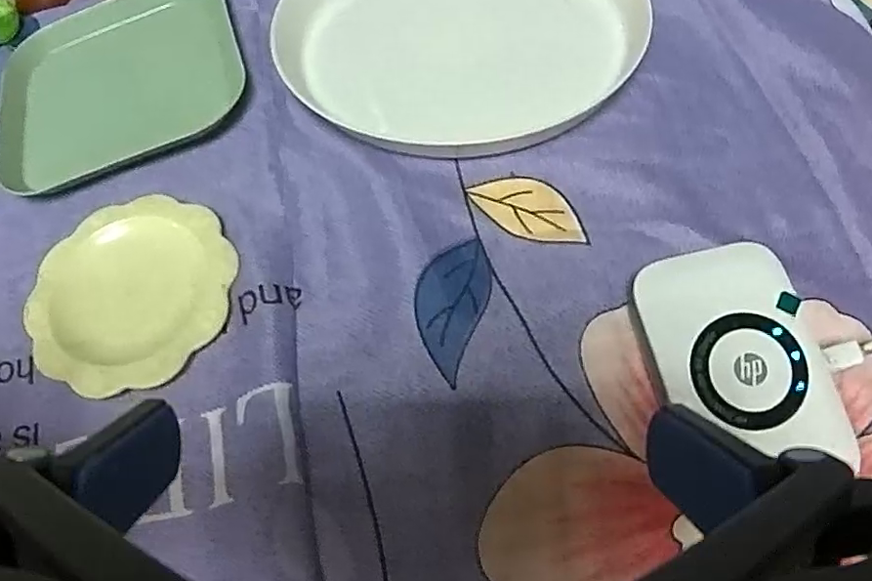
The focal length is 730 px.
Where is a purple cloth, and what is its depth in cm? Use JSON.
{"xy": [343, 477], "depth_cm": 23.4}
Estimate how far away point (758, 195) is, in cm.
28.1
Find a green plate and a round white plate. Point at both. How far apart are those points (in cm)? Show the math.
Green plate: at (137, 75), depth ≈ 36.9 cm
Round white plate: at (457, 31), depth ≈ 35.7 cm
Difference across the image ≈ 17.3 cm
Depth difference = 36.9 − 35.7 = 1.2 cm
Total distance = √(difference across the image² + depth difference²) = √(17.3² + 1.2²) = 17.3 cm
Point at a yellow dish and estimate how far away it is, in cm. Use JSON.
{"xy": [126, 300], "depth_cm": 28.4}
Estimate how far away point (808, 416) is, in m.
0.208
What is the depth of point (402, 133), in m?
0.320
